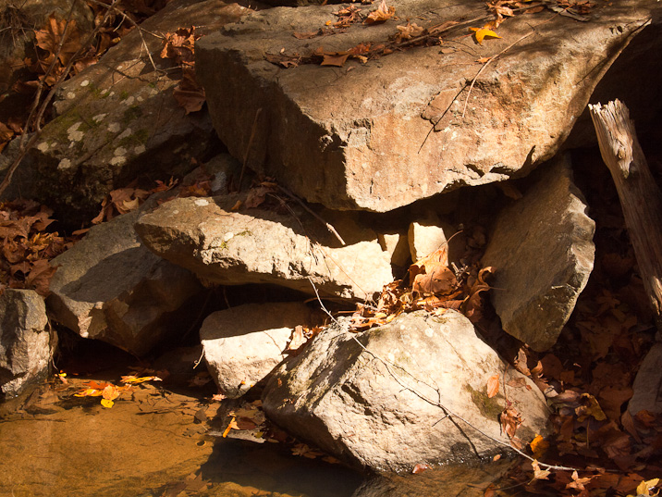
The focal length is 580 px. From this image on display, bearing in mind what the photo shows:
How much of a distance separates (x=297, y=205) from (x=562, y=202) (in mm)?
1638

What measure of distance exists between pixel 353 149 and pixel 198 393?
6.59 ft

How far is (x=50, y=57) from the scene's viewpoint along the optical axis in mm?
5599

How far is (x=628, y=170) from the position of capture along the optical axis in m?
3.24

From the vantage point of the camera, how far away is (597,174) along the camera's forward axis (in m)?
3.84

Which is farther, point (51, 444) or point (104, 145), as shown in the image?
point (104, 145)

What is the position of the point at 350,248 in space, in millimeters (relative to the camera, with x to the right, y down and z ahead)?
(128, 0, 3744)

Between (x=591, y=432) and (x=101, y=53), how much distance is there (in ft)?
18.1

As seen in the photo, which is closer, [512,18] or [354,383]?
[354,383]

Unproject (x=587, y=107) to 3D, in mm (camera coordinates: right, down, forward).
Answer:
(1599, -876, 3626)

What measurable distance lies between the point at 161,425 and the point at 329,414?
1.21 meters

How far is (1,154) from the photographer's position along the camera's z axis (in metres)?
5.29

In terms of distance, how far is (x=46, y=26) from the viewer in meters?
5.58

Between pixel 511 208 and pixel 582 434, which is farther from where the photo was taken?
pixel 511 208

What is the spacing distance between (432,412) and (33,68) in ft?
16.4

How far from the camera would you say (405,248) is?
3.90 m

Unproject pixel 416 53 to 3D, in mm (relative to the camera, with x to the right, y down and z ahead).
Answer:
(549, -1252, 3731)

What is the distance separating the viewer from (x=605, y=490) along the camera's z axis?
2692 millimetres

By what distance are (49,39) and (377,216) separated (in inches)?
150

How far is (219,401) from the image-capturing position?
386cm

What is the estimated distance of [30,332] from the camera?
3991 millimetres

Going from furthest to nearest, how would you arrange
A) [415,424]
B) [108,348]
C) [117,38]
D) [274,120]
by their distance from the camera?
[117,38], [108,348], [274,120], [415,424]

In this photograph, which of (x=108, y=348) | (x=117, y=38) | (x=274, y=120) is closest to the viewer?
(x=274, y=120)
